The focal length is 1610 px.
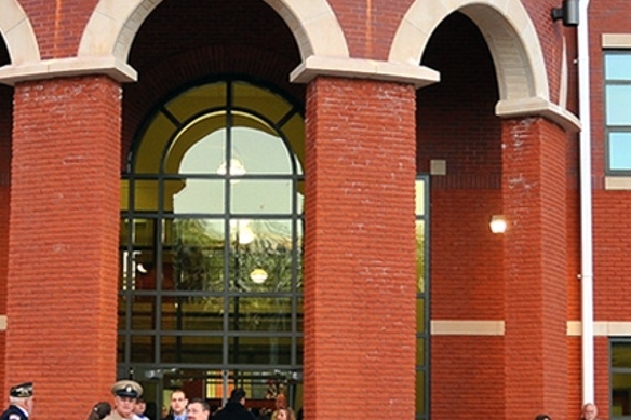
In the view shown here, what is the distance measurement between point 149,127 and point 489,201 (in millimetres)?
4625

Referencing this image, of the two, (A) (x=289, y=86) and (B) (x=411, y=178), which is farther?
(A) (x=289, y=86)

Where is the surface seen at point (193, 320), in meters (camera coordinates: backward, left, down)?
(-21.18, 1.60, 1.45)

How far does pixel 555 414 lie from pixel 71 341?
602 centimetres

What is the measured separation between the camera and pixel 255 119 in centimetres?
2162

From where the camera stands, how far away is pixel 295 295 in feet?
69.4

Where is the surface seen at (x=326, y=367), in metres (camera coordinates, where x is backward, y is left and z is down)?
(-16.87, -0.12, 1.64)

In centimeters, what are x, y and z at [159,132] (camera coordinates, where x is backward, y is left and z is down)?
(-2157, 209, -104)

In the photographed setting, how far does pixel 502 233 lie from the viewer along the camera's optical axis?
68.8 feet

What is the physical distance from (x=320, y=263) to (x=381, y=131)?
163cm

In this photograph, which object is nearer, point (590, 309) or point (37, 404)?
point (37, 404)

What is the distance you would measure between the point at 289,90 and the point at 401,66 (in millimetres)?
4048

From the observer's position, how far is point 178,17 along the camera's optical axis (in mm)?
21351

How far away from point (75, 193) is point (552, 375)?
617cm

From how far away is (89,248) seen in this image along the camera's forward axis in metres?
17.0

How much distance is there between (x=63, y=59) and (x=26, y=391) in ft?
14.1

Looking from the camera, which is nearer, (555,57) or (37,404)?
(37,404)

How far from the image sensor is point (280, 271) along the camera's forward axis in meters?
21.4

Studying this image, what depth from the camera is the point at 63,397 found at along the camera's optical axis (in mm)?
16864

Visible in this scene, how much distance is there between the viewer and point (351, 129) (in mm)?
17329

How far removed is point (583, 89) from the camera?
2145 centimetres
